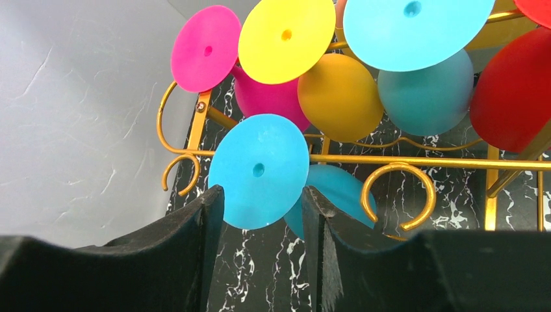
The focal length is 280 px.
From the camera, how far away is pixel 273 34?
0.662 feet

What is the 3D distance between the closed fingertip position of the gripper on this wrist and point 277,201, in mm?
21

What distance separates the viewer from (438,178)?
0.427 m

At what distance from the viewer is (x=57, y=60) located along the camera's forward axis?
517 mm

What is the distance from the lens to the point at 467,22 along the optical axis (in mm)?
146

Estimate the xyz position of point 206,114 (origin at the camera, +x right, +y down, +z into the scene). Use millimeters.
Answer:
(-59, -38, 242)

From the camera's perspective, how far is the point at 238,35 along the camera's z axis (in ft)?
0.743

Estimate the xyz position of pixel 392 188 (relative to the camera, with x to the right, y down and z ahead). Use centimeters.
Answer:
(18.9, 4.8, 45.5)

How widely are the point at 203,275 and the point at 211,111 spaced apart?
17.4 cm

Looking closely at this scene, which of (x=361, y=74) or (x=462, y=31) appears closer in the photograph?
(x=462, y=31)

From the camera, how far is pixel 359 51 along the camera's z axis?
0.562 ft

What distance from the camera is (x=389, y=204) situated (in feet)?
1.479

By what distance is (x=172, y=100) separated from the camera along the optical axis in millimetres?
732

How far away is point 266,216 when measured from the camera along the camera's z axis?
6.55 inches

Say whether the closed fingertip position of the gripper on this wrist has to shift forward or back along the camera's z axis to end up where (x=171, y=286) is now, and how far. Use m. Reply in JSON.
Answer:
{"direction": "back", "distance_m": 0.077}

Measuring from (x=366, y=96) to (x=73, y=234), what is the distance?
1.969 feet

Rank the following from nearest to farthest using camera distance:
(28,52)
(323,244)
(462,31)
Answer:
1. (323,244)
2. (462,31)
3. (28,52)

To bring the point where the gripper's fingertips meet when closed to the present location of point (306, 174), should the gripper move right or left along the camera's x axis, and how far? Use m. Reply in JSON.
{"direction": "right", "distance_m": 0.025}

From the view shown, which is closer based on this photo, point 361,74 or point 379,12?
point 379,12

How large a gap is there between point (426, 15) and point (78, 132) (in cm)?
62.0

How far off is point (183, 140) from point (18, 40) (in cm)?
36.5

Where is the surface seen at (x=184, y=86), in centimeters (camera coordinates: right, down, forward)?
(-7.9, -6.3, 24.3)

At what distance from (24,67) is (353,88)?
556 mm

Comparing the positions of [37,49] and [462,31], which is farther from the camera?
[37,49]

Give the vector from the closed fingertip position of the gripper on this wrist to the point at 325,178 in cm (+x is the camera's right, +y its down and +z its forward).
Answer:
(5.1, -0.1, 9.4)

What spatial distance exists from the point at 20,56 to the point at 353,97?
560 mm

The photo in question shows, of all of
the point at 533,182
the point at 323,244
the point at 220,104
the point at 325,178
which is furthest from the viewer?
the point at 220,104
